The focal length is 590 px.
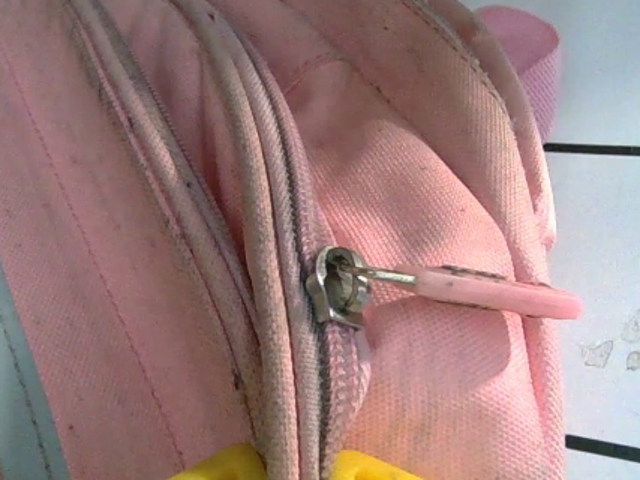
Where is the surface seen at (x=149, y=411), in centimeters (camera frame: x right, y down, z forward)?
(-3.1, 3.1, 10.4)

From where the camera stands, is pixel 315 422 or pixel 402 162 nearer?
pixel 315 422

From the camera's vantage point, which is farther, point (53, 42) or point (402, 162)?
point (53, 42)

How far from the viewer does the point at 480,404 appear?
94mm

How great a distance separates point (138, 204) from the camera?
0.391 feet

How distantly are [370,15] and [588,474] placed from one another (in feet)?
0.445

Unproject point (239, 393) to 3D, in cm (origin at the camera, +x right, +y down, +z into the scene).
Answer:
(-1.3, 2.5, 9.4)

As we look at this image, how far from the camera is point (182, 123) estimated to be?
0.125 meters

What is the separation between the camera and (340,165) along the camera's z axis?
0.126 metres

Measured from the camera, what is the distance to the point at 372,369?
0.095 meters

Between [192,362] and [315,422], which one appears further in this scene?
[192,362]

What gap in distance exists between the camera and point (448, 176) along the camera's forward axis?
0.121m

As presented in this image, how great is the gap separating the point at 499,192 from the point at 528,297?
2.7 centimetres

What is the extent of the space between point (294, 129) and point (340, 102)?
3.5 cm

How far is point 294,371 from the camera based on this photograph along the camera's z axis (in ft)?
0.281

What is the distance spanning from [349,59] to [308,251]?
0.075m

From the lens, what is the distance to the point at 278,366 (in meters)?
0.084

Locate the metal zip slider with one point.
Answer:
(334, 287)
